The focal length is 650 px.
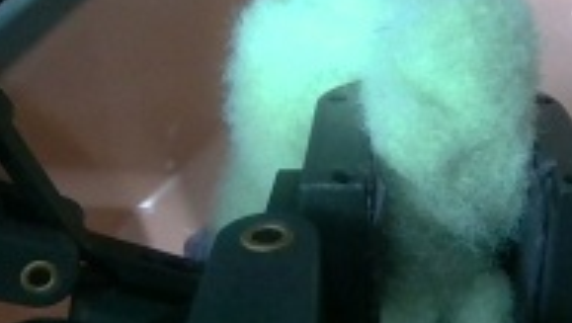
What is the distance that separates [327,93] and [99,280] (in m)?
0.04

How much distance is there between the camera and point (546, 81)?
0.611 feet

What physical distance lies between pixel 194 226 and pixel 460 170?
0.16 m

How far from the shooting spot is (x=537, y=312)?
79mm

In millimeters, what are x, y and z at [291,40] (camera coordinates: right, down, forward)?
(1, -17, 91)

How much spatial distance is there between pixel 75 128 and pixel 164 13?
4.7 cm

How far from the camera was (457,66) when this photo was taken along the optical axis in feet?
0.25

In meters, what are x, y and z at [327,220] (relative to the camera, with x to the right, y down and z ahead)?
(0.005, 0.007, 0.075)

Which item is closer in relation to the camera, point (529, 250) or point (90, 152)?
point (529, 250)

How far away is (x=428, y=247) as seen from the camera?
84mm

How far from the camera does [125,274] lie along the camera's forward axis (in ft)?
0.31

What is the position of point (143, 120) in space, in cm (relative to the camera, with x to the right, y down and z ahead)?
(-4.5, -1.4, 21.7)

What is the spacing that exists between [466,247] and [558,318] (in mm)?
14

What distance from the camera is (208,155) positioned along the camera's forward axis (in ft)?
0.78

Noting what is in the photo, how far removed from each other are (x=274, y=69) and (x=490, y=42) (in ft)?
0.10

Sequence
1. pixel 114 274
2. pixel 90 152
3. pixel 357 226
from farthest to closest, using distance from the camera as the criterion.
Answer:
pixel 90 152, pixel 114 274, pixel 357 226

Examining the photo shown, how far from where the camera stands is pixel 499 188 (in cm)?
8.2

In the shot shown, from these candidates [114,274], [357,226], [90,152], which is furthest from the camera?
[90,152]

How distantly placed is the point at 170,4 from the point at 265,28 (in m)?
0.11

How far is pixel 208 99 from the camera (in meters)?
0.22

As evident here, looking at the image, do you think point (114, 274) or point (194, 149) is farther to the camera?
point (194, 149)

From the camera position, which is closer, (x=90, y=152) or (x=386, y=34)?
(x=386, y=34)

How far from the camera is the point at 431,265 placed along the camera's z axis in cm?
8.5
